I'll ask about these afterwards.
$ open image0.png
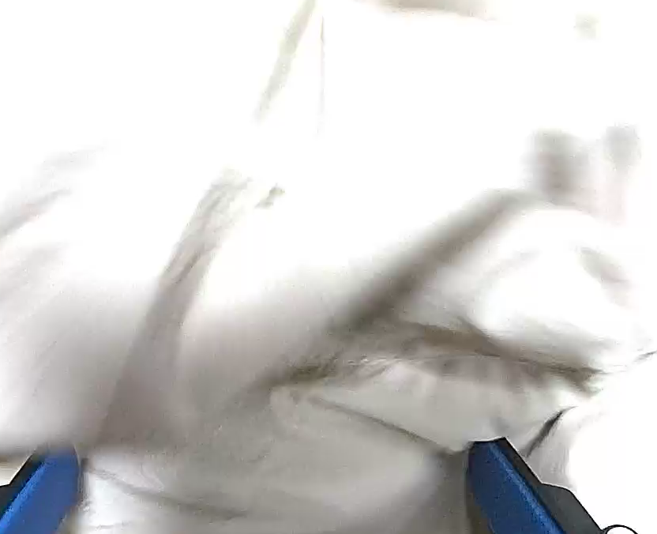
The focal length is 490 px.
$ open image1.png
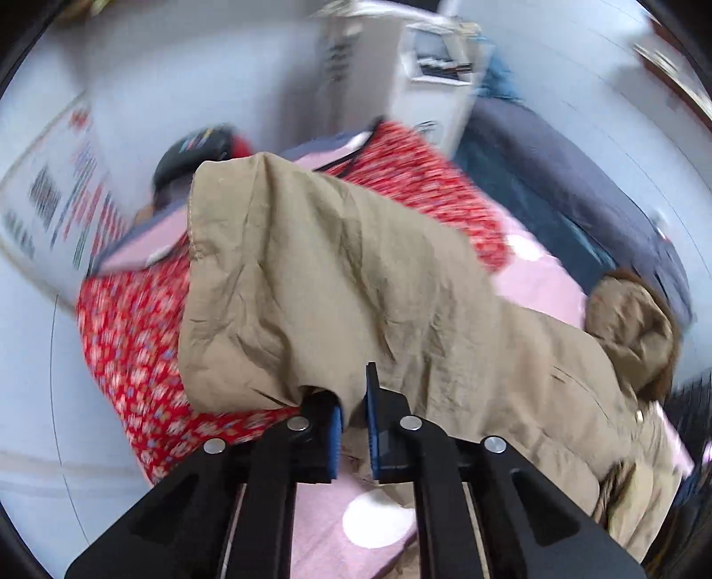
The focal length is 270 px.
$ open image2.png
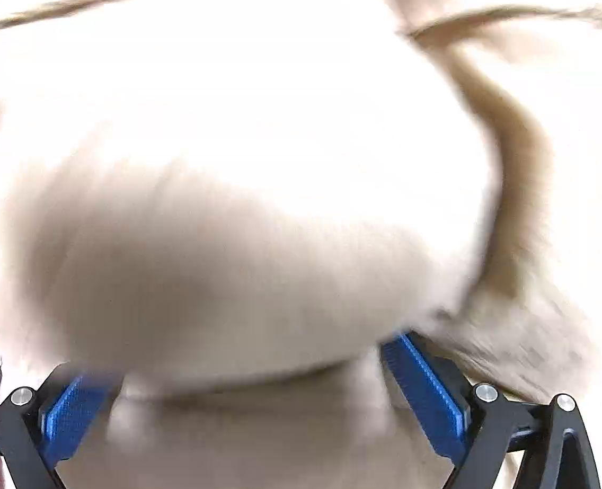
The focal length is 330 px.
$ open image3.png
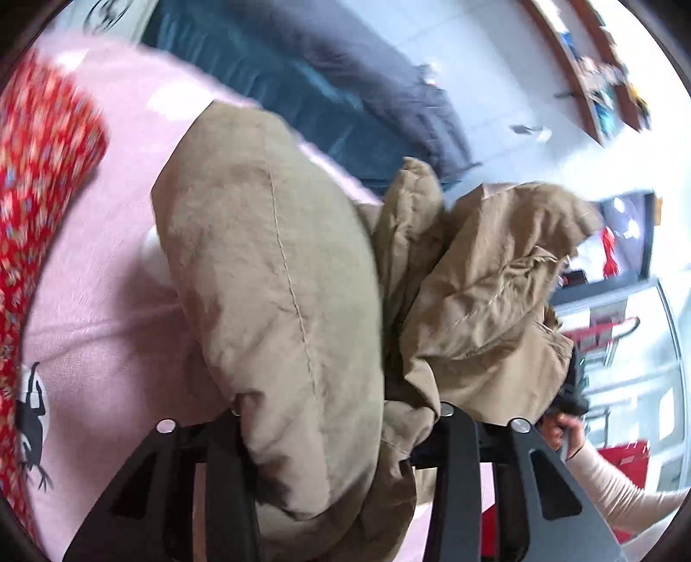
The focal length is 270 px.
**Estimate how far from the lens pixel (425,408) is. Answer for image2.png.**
8.2 centimeters

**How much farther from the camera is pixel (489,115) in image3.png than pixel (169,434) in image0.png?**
92.4 centimeters

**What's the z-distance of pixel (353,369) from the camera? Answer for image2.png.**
11.9 centimeters

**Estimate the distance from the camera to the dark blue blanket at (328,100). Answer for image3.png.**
63.8 centimeters

